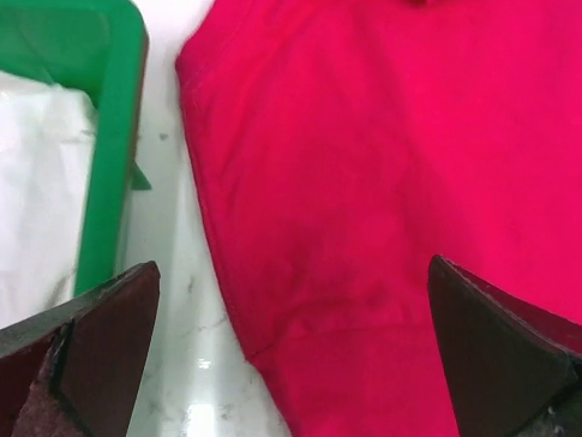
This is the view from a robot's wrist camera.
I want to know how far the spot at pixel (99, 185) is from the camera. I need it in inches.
6.1 in, roughly.

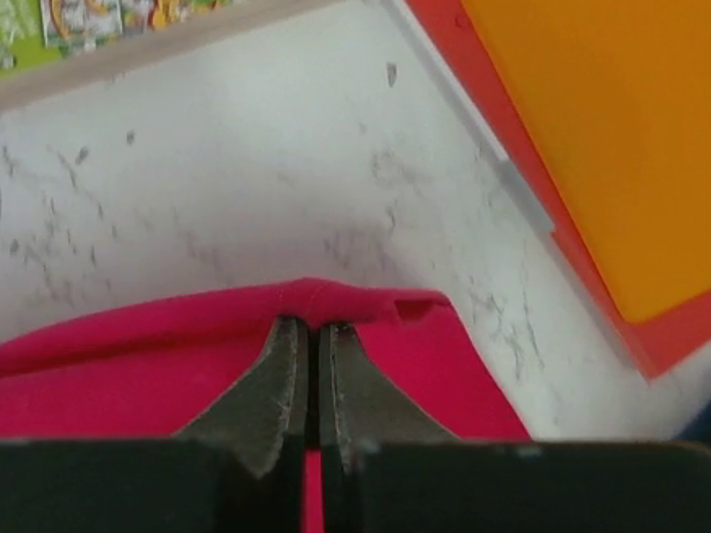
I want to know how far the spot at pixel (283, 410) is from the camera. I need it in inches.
3.5 in, roughly.

